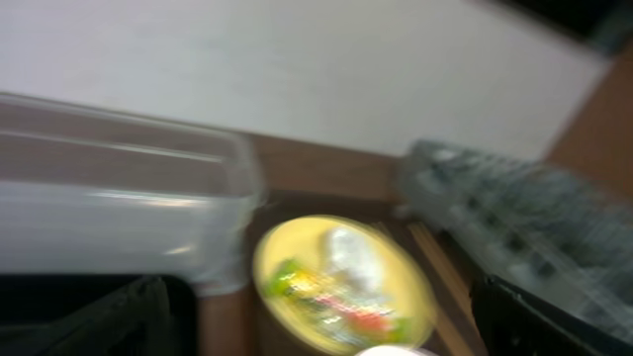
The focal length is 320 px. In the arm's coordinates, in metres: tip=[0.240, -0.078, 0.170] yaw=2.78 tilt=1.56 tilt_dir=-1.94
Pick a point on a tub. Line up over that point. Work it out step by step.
Tub: at (118, 218)
Spot straight below the gripper: below the image
Gap right in the image ≈ -0.113 m
Gap up in the image ≈ 0.115 m
Image right, in the arm's axes = (cos(yaw), sin(yaw)) = (cos(2.78), sin(2.78)) = (-0.935, 0.354)
Image up, in the arm's axes = (-sin(yaw), cos(yaw)) = (-0.354, -0.935)
Move = gap right * image right + gap up * image up = -0.113 * (-0.935, 0.354) + 0.115 * (-0.354, -0.935) = (0.065, -0.148) m
New position = tip + move = (0.240, -0.078) + (0.065, -0.148) = (0.305, -0.226) m
Length of the move = sqrt(0.065^2 + (-0.148)^2) = 0.162 m
Lined up before moving (within 0.02 m)? 0.162 >= 0.02, so no
